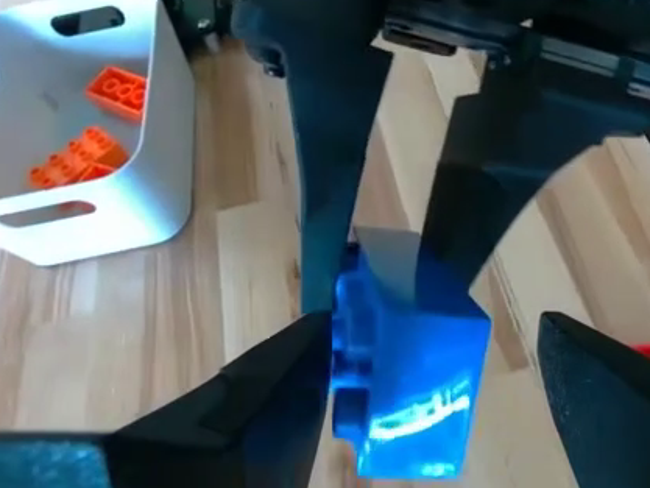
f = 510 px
Does the small orange block at pixel (116, 89) sit sideways between the blue block at pixel (410, 321) and the image's right edge?
A: no B: yes
Answer: A: no
To push the small orange block at pixel (116, 89) away from the blue block at pixel (410, 321), should I put my hand on the right or left side of the small orange block at pixel (116, 89), as seen from the camera?
A: left B: right
Answer: B: right
